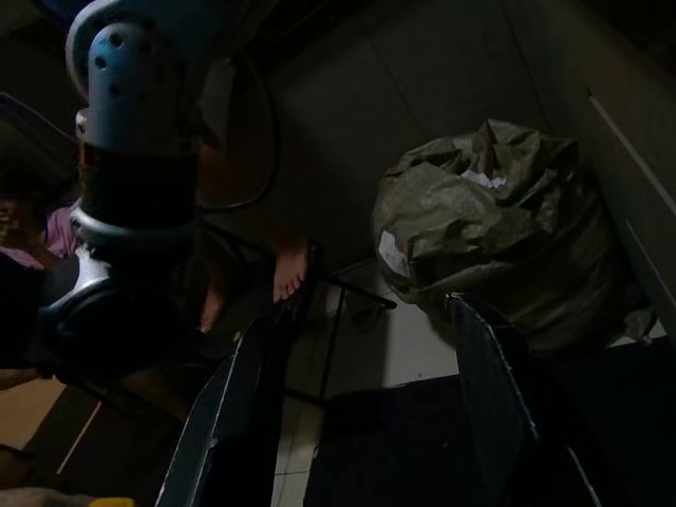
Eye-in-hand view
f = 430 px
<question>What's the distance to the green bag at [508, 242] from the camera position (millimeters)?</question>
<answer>Roughly 801 millimeters.</answer>
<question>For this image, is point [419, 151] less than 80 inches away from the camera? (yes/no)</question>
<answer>yes</answer>
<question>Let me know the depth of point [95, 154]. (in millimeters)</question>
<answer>210 millimeters, roughly.</answer>
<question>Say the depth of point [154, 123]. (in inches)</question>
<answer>Estimated at 8 inches.</answer>
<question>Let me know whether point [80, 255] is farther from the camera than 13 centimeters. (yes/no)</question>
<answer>yes</answer>
